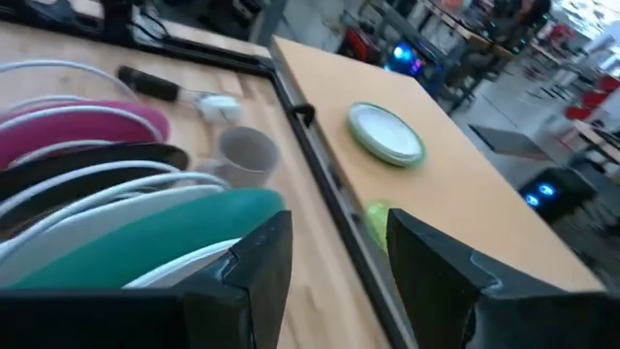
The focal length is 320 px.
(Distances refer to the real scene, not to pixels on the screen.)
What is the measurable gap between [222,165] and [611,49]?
4949 mm

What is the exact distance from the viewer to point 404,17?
11.599ft

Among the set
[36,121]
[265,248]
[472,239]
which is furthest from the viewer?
[472,239]

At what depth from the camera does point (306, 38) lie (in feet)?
11.77

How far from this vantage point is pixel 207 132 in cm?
61.6

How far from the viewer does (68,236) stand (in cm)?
16.5

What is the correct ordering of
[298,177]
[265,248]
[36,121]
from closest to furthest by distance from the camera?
[265,248] < [36,121] < [298,177]

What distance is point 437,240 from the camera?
77mm

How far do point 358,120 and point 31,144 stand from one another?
711 millimetres

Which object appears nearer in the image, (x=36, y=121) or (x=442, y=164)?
(x=36, y=121)

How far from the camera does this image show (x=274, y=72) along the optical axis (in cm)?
87.3

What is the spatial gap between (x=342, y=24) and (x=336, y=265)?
162.38 inches

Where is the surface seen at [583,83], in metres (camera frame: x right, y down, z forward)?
(3.374, -1.099, 3.792)

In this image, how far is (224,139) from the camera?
19.36 inches

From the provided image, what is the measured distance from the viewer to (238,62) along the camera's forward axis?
828 millimetres

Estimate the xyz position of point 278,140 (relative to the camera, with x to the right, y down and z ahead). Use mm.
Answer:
(-67, -75, 700)

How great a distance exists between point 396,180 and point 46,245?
74.0 cm

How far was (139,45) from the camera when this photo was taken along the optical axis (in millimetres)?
689

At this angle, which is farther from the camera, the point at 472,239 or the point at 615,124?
the point at 615,124

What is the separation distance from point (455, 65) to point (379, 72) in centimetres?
254.7

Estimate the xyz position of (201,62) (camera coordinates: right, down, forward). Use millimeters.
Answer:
(-261, -272, 762)

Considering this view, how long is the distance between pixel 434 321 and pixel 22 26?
83.3 cm

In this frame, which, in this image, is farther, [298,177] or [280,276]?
[298,177]
